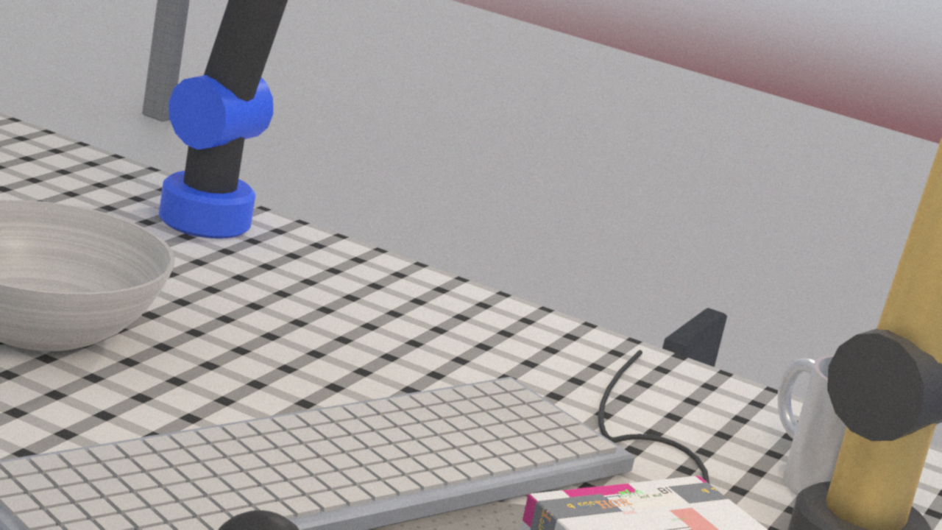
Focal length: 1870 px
Depth reading at the spot at pixel (129, 277)? (Unit: meters) Answer in a sentence.
The camera's distance to the spot at pixel (129, 277) comes out to 1.3 m.

At what distance from the camera does the keyboard @ (318, 465) appear? (Unit: meters) Answer in a sentence.
The z-distance from the camera to the keyboard @ (318, 465) is 1.1 m.

Estimate depth: the spot at pixel (304, 487). (Unit: meters) Answer in a sentence.
From the lens, the spot at pixel (304, 487) is about 1.1 m away.

I'm trying to tell which is farther from the camera, the spot at pixel (217, 51) or the spot at pixel (846, 293). Answer in a sentence.
Of the two, the spot at pixel (217, 51) and the spot at pixel (846, 293), the farther is the spot at pixel (846, 293).

need distance the keyboard @ (318, 465) to the spot at pixel (856, 458)
(Unit: meters) Answer in a sentence.
The direct distance between the keyboard @ (318, 465) and the spot at pixel (856, 458) works out to 0.3 m.

Estimate depth: the spot at pixel (105, 330). (Unit: meters) Answer in a sentence.
From the look of it, the spot at pixel (105, 330) is 1.3 m from the camera.

